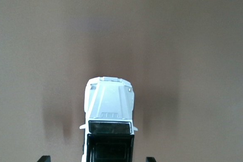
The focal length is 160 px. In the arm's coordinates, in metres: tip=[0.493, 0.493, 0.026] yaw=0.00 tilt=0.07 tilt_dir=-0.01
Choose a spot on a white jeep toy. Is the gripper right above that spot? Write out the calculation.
White jeep toy: at (108, 146)
Going straight down, the gripper lands at: (99, 160)
Error right in the image ~ 0.008 m
Error up in the image ~ 0.021 m
Image right, in the arm's axes = (cos(yaw), sin(yaw)) = (cos(0.00), sin(0.00)) = (1.000, 0.000)
Image up, in the arm's axes = (-sin(yaw), cos(yaw)) = (0.000, 1.000)
Move = error right * image right + error up * image up = 0.008 * (1.000, 0.000) + 0.021 * (0.000, 1.000) = (0.008, 0.021) m
Target = tip + move = (0.493, 0.493) + (0.008, 0.021) = (0.501, 0.514) m
Length of the move = sqrt(0.008**2 + 0.021**2) = 0.022 m
Lined up (within 0.02 m)? 0.022 >= 0.02, so no
